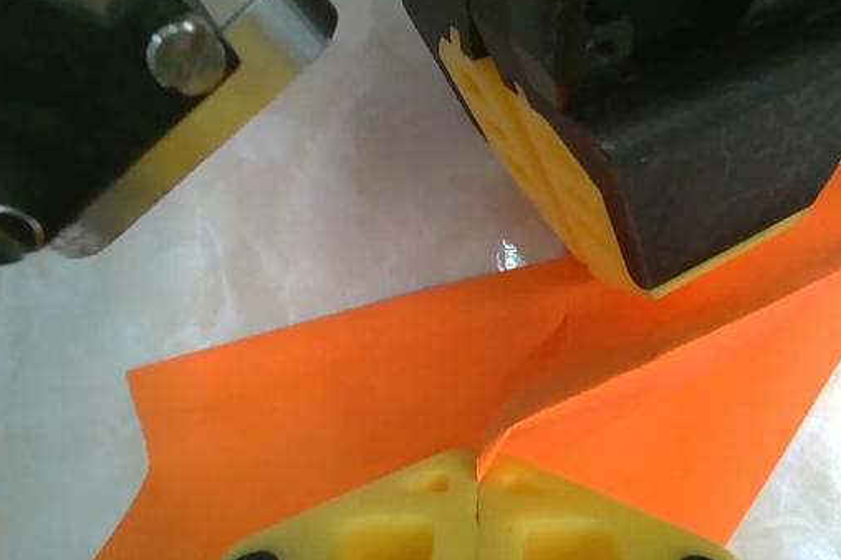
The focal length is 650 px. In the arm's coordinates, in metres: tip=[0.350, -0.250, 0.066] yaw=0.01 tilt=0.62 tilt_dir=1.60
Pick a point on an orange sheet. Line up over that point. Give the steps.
Orange sheet: at (671, 401)
Going straight down, the gripper lands at: (482, 443)
Error right in the picture ≈ 0.041 m
Error up in the picture ≈ 0.009 m
Picture right, in the arm's axes = (cos(yaw), sin(yaw)) = (cos(0.01), sin(0.01)) = (1.000, 0.010)
Picture up, in the arm's axes = (-sin(yaw), cos(yaw)) = (-0.010, 1.000)
Move = error right × picture right + error up × picture up = 0.041 × (1.000, 0.010) + 0.009 × (-0.010, 1.000) = (0.041, 0.009) m
Target = tip + move = (0.350, -0.250) + (0.041, 0.009) = (0.391, -0.241) m
Distance to move = √(0.041² + 0.009²) = 0.042 m
Lined up before moving (within 0.02 m)? 0.042 ≥ 0.02, so no
